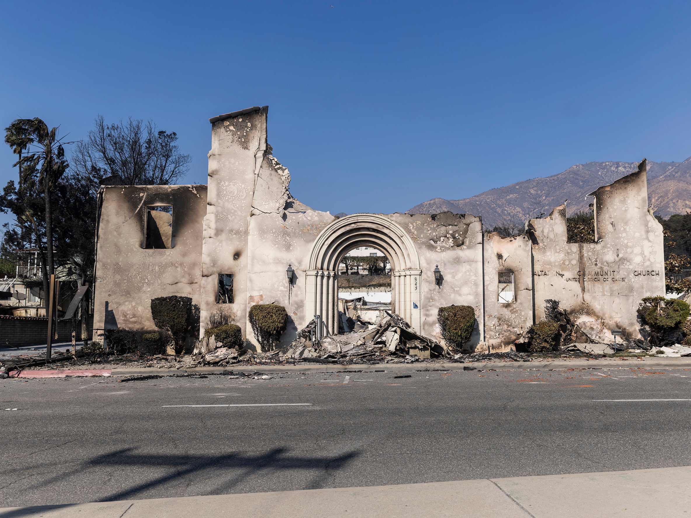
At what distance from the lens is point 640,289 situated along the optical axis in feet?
58.1

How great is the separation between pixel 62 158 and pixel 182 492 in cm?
2809

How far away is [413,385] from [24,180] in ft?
93.2

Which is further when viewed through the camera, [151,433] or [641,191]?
[641,191]

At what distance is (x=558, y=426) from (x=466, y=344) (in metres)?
10.8

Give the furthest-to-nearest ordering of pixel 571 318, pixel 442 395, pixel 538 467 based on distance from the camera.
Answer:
pixel 571 318 > pixel 442 395 > pixel 538 467

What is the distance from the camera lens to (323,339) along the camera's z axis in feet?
54.4

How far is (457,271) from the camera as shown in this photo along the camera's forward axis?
56.9ft

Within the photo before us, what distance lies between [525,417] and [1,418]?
770 centimetres

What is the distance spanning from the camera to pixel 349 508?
150 inches

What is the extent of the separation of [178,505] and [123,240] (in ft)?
54.8

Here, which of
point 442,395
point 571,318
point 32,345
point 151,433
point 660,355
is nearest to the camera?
point 151,433

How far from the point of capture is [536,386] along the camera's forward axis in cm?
998

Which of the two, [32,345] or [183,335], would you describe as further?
[32,345]

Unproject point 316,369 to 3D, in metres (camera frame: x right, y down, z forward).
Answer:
(-0.81, 3.13, 14.36)

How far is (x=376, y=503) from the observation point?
3879mm

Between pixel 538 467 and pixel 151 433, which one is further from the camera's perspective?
pixel 151 433

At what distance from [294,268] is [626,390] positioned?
1103cm

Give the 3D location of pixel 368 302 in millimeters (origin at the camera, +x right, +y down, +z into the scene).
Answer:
(1767, 3349, 39059)

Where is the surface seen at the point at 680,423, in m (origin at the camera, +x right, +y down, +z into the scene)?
(4.48, 2.20, 6.64)

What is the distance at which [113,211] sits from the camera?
19.1 m

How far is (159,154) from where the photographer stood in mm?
35736

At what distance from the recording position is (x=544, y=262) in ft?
58.6
